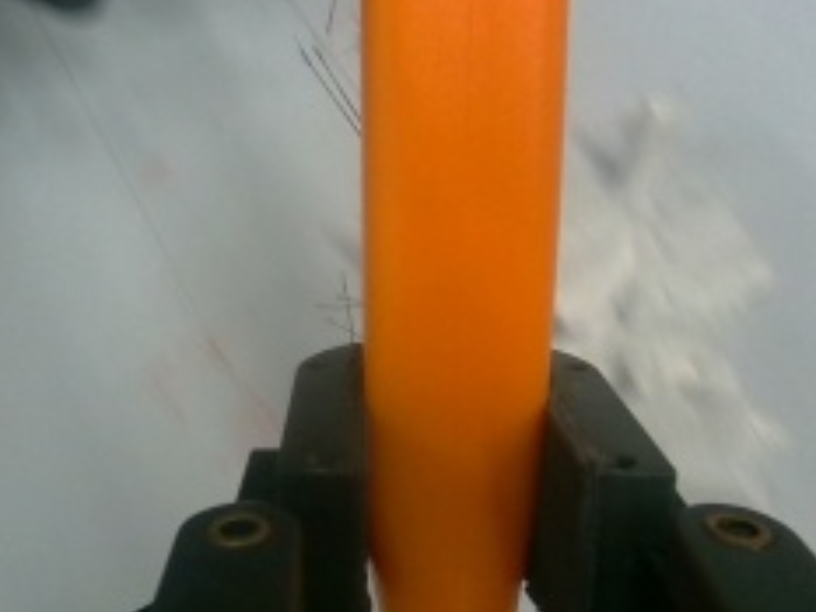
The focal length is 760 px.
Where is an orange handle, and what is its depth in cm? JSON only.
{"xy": [464, 5], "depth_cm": 7.6}
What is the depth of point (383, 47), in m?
0.078
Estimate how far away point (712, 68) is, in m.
0.267
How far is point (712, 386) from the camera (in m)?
0.231
